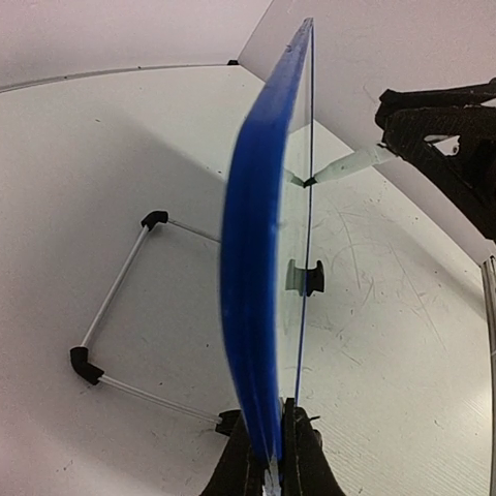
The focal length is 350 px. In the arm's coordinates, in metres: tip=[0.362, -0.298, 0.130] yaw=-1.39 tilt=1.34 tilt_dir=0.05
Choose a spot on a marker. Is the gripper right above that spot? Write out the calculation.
Marker: at (351, 164)
Going straight down, the gripper lands at: (167, 478)
Gap right in the image ≈ 0.018 m
Gap up in the image ≈ 0.102 m
Image right, in the arm's axes = (cos(yaw), sin(yaw)) = (cos(-1.39), sin(-1.39)) = (0.180, -0.984)
Image up, in the arm's axes = (-sin(yaw), cos(yaw)) = (0.984, 0.180)
Move = gap right × image right + gap up × image up = 0.018 × (0.180, -0.984) + 0.102 × (0.984, 0.180) = (0.104, 0.001) m
Target = tip + move = (0.362, -0.298) + (0.104, 0.001) = (0.466, -0.297) m
Length of the move = √(0.104² + 0.001²) = 0.104 m
Lined up (within 0.02 m)? 0.104 ≥ 0.02, so no
